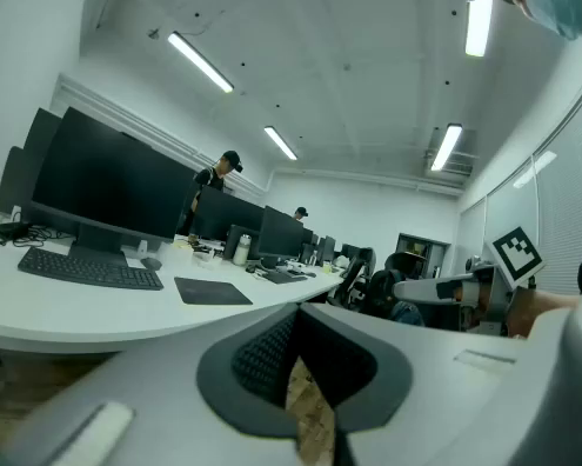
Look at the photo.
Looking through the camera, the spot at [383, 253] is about 11.7 feet away.
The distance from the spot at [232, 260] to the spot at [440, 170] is 13.5 feet.
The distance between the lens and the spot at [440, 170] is 9.4 feet.
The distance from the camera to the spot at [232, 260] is 4.0 feet.
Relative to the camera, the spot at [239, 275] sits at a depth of 3.1 feet.
